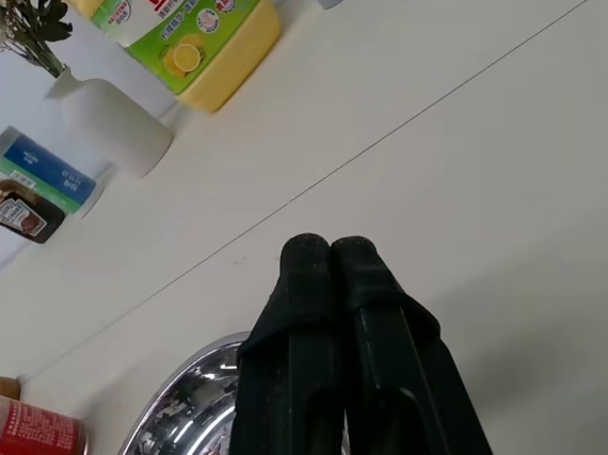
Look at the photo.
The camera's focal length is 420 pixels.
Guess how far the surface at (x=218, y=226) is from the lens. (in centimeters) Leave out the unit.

31.8

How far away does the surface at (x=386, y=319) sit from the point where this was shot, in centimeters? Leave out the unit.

6.6

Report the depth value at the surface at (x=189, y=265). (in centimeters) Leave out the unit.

31.3

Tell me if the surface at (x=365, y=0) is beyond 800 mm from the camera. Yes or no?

No.

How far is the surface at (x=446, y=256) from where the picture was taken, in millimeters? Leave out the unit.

175

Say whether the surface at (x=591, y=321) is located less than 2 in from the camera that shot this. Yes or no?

No.

